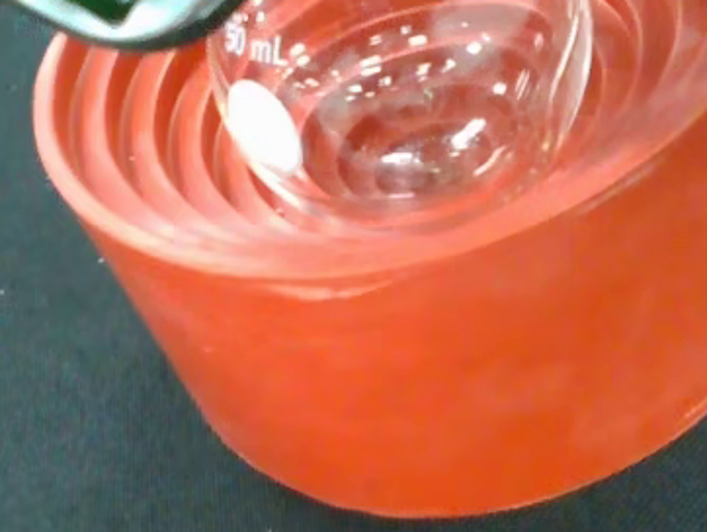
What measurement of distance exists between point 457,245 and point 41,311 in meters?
0.107

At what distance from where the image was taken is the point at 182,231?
143 millimetres

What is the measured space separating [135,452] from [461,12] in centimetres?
8.0

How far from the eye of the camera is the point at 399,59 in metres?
0.151

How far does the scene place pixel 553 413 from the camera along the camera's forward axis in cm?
14.1

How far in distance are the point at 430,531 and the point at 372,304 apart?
44mm

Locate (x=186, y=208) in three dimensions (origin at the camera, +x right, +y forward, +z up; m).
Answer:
(-0.021, 0.150, 0.007)

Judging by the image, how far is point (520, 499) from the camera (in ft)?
0.499

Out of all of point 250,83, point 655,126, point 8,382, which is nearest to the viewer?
point 655,126

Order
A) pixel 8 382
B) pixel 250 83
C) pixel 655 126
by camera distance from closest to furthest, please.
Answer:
pixel 655 126
pixel 250 83
pixel 8 382

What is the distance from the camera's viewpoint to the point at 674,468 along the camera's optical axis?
152 mm

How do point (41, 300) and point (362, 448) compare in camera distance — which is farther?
point (41, 300)

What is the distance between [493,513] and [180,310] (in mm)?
49

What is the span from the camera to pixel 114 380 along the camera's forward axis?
189mm

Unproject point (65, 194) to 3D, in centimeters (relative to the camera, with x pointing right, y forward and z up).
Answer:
(-3.5, 14.3, 0.9)

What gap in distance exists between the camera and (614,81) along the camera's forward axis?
0.155 m

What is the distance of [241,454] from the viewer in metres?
0.169

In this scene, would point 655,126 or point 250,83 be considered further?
point 250,83

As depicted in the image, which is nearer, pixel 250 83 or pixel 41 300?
pixel 250 83

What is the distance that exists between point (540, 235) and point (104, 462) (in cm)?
8.7

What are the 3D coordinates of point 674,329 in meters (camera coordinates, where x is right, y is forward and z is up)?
(0.037, 0.140, -0.007)

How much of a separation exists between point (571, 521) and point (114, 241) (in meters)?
0.067

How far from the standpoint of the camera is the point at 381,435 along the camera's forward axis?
0.468ft
